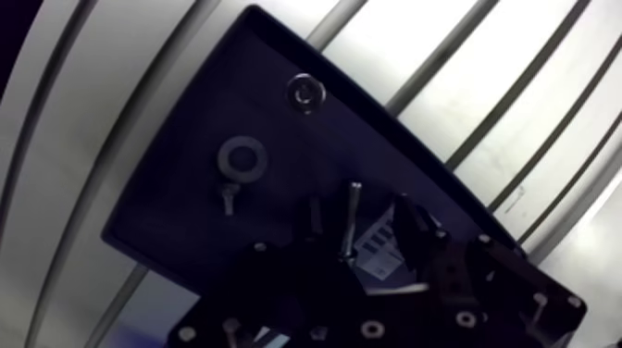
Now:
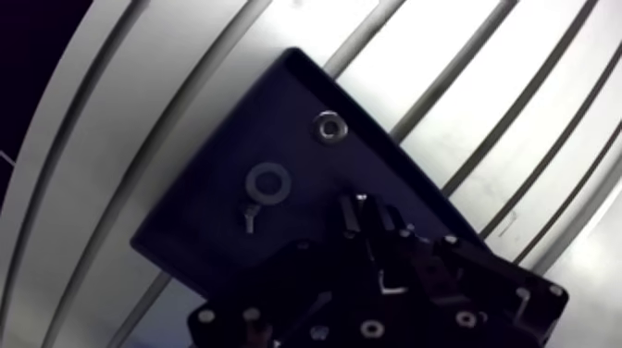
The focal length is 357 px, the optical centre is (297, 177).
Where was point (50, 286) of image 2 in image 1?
[31, 273]
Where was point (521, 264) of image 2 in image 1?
[527, 241]
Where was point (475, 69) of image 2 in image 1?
[484, 32]
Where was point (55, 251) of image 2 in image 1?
[34, 235]
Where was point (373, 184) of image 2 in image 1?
[374, 155]
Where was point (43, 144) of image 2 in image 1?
[16, 121]
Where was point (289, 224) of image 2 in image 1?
[282, 199]
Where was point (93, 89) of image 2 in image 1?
[66, 58]
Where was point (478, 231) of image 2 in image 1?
[485, 207]
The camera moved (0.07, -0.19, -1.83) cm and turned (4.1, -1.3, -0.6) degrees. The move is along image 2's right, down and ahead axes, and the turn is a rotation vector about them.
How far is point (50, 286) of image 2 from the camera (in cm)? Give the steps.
Match in image 1: (31, 273)
Lens distortion: too large to triangulate
Estimated depth ~ 20.7 cm
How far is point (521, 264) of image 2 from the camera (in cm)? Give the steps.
Match in image 1: (527, 241)
Lens distortion: too large to triangulate
Estimated depth ~ 23.3 cm
